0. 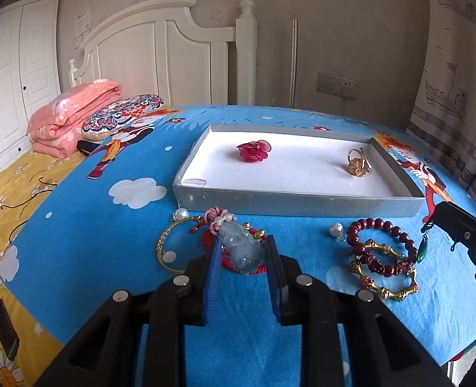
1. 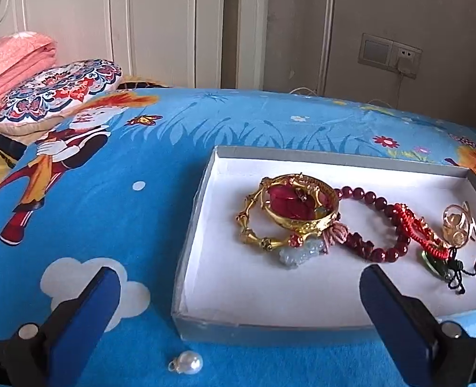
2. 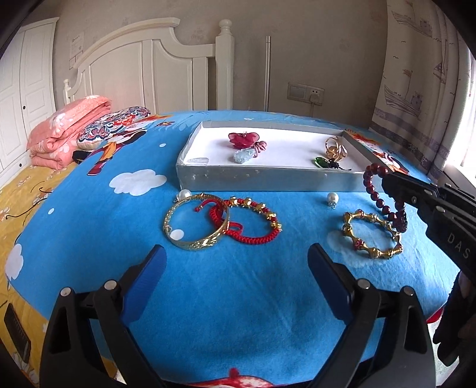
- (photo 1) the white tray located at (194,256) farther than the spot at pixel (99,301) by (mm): 94
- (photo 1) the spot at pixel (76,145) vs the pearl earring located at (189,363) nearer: pearl earring located at (189,363)
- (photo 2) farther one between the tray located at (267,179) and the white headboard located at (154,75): white headboard
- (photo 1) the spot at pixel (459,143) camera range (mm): 387
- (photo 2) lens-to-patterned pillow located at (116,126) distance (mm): 556
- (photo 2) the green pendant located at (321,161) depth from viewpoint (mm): 249
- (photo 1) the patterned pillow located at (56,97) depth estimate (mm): 536
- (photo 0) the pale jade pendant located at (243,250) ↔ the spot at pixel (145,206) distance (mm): 153
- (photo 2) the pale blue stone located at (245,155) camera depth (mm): 245
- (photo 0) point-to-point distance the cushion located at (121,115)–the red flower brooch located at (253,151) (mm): 605
